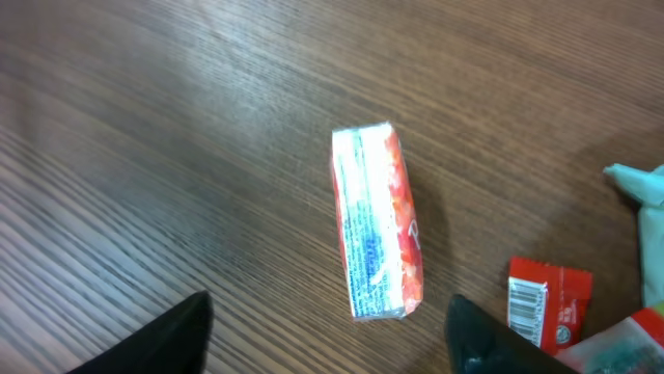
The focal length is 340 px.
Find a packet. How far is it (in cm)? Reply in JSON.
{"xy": [379, 243], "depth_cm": 12.3}
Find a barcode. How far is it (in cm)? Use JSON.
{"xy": [526, 305], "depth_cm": 15.7}
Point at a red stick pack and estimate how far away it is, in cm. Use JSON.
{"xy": [550, 289], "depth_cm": 15.7}
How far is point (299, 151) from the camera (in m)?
0.189
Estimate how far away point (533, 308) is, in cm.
15.6
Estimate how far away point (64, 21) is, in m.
0.224
